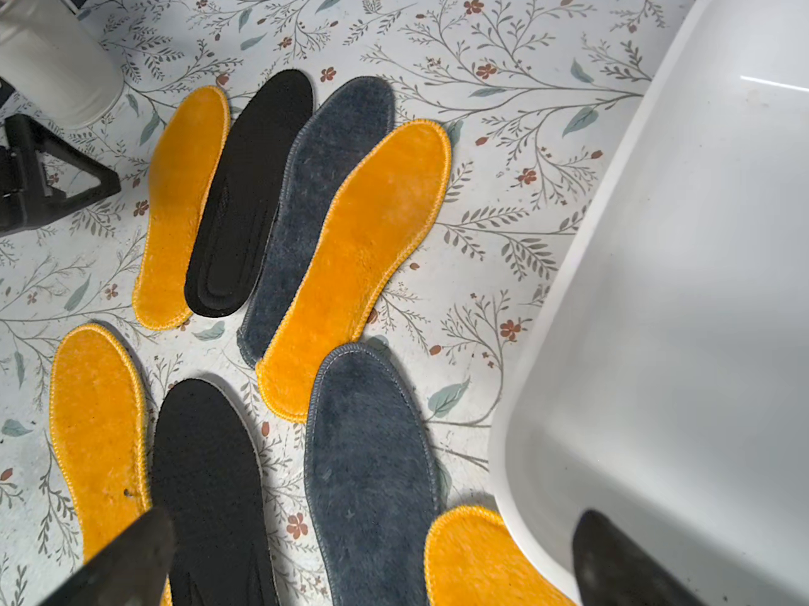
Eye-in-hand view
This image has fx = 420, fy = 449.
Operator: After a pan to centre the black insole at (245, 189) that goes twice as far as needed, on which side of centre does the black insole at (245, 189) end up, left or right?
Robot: right
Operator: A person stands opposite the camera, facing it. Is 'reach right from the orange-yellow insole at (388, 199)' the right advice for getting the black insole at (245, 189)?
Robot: yes
